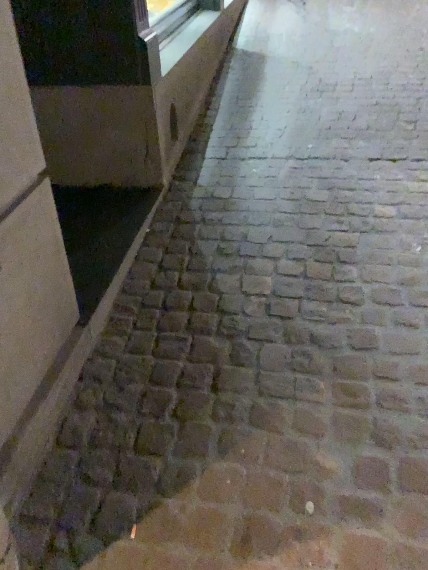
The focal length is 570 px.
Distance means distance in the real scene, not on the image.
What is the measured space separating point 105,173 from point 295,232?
915 millimetres

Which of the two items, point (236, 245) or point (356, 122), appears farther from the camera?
point (356, 122)

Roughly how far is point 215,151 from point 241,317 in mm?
1340

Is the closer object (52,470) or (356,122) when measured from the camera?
(52,470)

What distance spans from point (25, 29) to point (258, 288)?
1.44 m

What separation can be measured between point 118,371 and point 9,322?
46 cm

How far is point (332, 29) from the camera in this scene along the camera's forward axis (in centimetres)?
460

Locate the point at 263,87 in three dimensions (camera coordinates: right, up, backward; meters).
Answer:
(0.32, 1.26, -3.61)

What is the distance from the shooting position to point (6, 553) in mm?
1117

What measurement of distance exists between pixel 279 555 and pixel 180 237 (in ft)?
4.39

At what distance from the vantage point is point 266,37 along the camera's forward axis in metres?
4.50

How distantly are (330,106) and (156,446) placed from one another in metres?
2.47

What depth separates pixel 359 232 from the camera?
2.24 meters

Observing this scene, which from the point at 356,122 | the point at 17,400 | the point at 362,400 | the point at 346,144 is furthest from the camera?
the point at 356,122

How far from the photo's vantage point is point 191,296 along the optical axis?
196cm

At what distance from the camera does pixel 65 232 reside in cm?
225

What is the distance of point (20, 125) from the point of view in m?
1.31

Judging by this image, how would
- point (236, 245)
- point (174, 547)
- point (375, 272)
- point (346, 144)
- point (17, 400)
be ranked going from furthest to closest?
point (346, 144) → point (236, 245) → point (375, 272) → point (17, 400) → point (174, 547)

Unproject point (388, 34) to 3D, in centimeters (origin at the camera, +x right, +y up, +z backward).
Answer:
(136, 194, -441)

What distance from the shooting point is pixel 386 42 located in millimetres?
4239

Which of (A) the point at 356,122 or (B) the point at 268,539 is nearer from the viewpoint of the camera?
(B) the point at 268,539

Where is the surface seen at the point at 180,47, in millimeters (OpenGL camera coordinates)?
(-193, 1368, -3244)

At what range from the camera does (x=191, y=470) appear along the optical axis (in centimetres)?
141
